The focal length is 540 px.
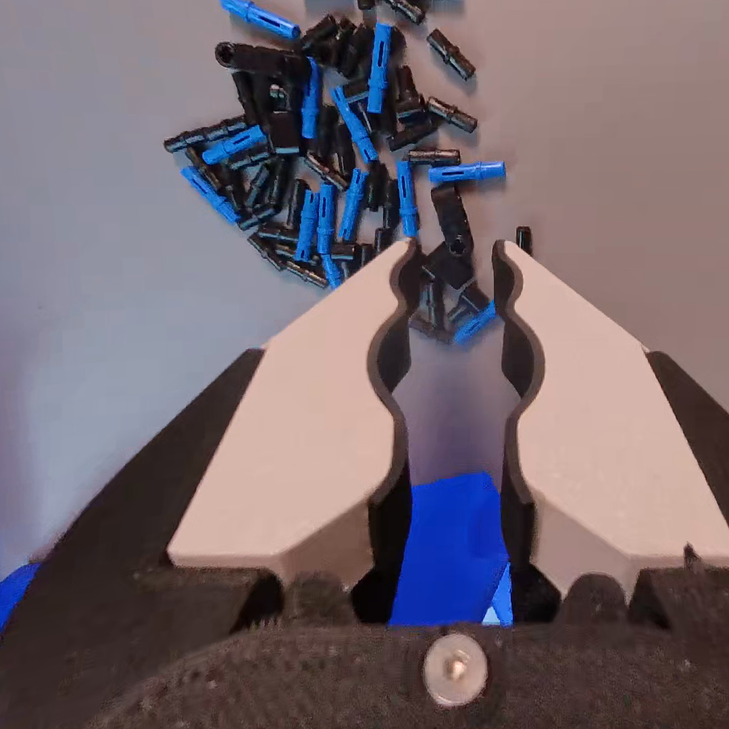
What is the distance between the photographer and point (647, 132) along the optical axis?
0.140 m

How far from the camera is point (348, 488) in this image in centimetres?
7.5

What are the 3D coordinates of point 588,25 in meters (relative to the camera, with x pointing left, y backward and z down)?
(-0.063, -0.133, -0.095)

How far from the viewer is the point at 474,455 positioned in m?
0.214

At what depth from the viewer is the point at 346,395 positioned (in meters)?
0.089

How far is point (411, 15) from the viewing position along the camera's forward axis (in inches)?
5.63

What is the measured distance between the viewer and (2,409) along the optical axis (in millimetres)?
288

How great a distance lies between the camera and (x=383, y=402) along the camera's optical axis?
3.44 inches

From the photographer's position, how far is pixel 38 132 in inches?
8.27

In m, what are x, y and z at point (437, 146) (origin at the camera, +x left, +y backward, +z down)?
(-0.024, -0.163, -0.070)

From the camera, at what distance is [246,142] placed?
0.180 meters
